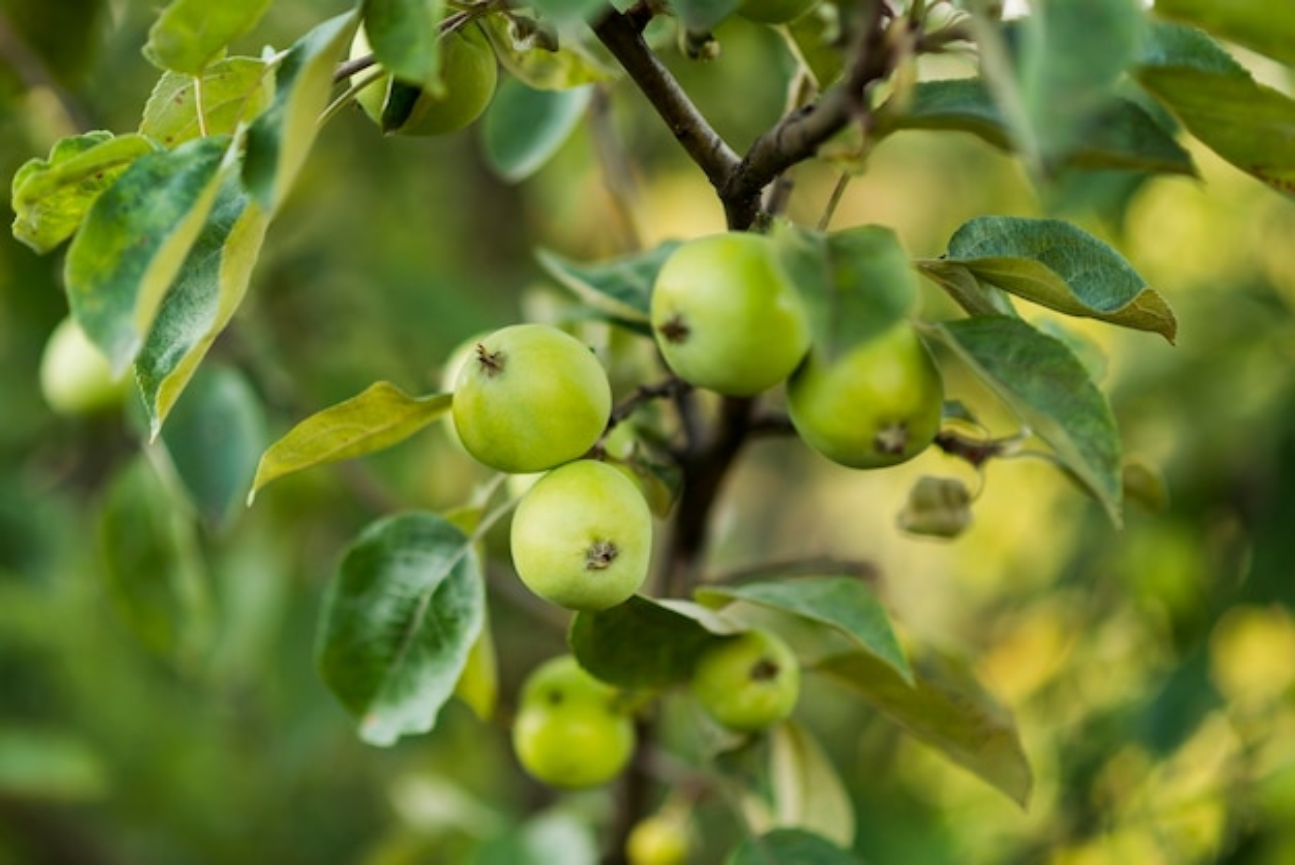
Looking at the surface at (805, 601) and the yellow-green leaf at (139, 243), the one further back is the surface at (805, 601).
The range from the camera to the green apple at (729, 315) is 59.3cm.
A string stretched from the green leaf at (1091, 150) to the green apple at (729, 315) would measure 11.2cm.
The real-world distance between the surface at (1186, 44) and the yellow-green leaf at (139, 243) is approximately 28.7cm.
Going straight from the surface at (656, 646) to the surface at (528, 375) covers 11.6cm.
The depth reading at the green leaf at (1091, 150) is 61.1cm.
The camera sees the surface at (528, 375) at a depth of 63.0cm.
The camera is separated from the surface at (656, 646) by 70.2cm.
